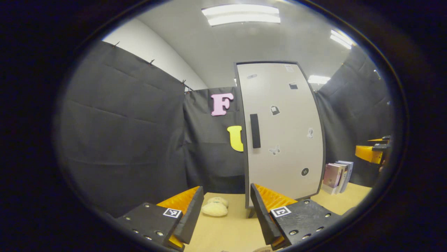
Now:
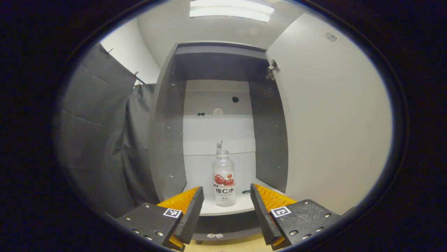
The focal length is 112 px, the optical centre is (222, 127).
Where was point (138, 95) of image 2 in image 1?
[191, 99]
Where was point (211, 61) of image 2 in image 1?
hidden
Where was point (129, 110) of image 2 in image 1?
[186, 113]
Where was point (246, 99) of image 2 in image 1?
hidden
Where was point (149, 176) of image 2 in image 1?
[209, 166]
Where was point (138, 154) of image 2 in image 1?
[199, 148]
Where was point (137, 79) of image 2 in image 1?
[185, 87]
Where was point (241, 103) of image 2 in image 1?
hidden
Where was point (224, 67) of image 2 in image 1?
hidden
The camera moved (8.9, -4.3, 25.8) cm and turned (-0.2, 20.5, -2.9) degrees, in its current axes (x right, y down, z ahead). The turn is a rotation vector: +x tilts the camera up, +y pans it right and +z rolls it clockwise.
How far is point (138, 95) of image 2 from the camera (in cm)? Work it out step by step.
Match in image 1: (191, 99)
Lens distortion: too large to triangulate
Depth ≈ 100.2 cm
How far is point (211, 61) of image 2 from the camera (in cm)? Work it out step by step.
Match in image 1: hidden, so can't triangulate
Depth ≈ 42.3 cm
